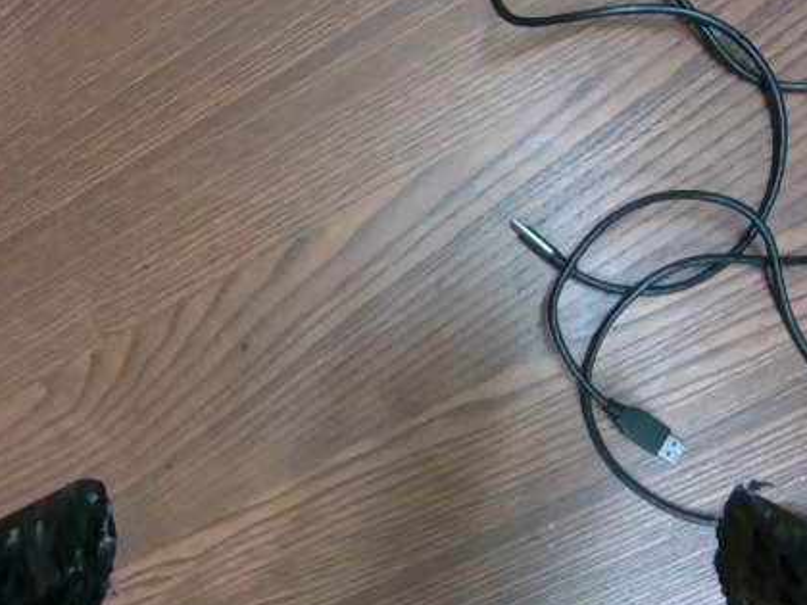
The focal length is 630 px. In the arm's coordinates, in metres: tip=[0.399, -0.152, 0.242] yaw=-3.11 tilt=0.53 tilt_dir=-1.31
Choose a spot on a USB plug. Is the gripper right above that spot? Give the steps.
USB plug: pixel (642, 429)
Spot straight below the gripper: (483, 389)
Error right in the picture ≈ 0.081 m
Error up in the picture ≈ -0.018 m
Picture right, in the arm's axes = (cos(yaw), sin(yaw)) = (cos(-3.11), sin(-3.11)) = (-1.000, -0.032)
Picture up, in the arm's axes = (-sin(yaw), cos(yaw)) = (0.032, -1.000)
Move = error right × picture right + error up × picture up = 0.081 × (-1.000, -0.032) + (-0.018) × (0.032, -1.000) = (-0.082, 0.015) m
New position = tip + move = (0.399, -0.152) + (-0.082, 0.015) = (0.317, -0.137) m
Distance to move = √((-0.082)² + 0.015²) = 0.083 m
Lined up (within 0.02 m)? 0.083 ≥ 0.02, so no
